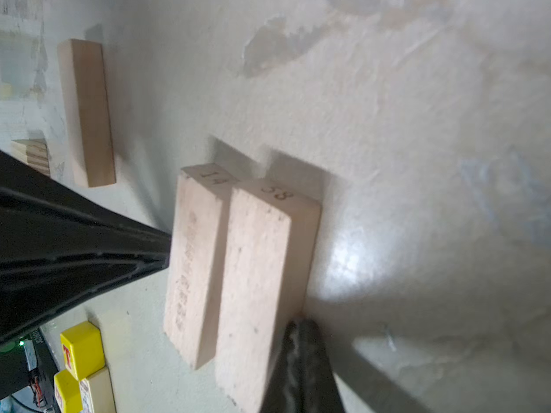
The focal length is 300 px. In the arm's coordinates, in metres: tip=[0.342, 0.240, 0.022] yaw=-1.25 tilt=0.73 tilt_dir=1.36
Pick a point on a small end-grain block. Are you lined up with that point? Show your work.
Small end-grain block: at (272, 228)
Spot straight below the gripper: (308, 332)
Gap right in the image ≈ -0.002 m
Gap up in the image ≈ 0.036 m
Image right, in the arm's axes = (cos(yaw), sin(yaw)) = (cos(-1.25), sin(-1.25)) = (0.315, -0.949)
Image up, in the arm's axes = (-sin(yaw), cos(yaw)) = (0.949, 0.315)
Move = gap right × image right + gap up × image up = -0.002 × (0.315, -0.949) + 0.036 × (0.949, 0.315) = (0.034, 0.013) m
New position = tip + move = (0.342, 0.240) + (0.034, 0.013) = (0.376, 0.253) m
Distance to move = √(0.034² + 0.013²) = 0.036 m
Lined up (within 0.02 m)? 0.036 ≥ 0.02, so no
